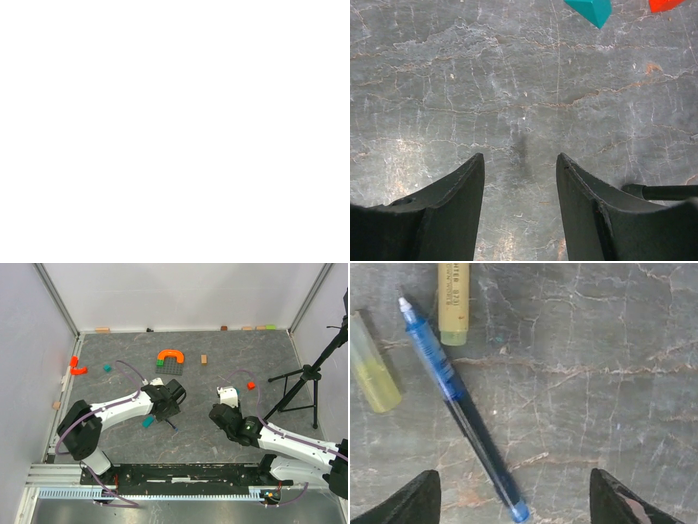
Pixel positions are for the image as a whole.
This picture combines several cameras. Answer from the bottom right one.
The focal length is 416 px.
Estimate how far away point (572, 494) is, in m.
0.217
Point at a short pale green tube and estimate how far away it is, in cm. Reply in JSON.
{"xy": [363, 361], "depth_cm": 15.7}
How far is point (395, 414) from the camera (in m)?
0.179
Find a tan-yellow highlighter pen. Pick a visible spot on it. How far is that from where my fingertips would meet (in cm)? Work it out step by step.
Where the fingertips would meet: at (513, 481), depth ≈ 14.9 cm
Tan-yellow highlighter pen: at (452, 265), depth ≈ 14.5 cm
Forward = object depth - fingertip depth = 14.5 - 14.9 = -0.4 cm
Right of the fingertips ≈ -2.1 cm
Down from the fingertips ≈ -7.6 cm
Total distance = √(forward² + right² + down²) = √((-0.4)² + (-2.1)² + (-7.6)²) = 7.9 cm
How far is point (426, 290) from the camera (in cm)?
15.7
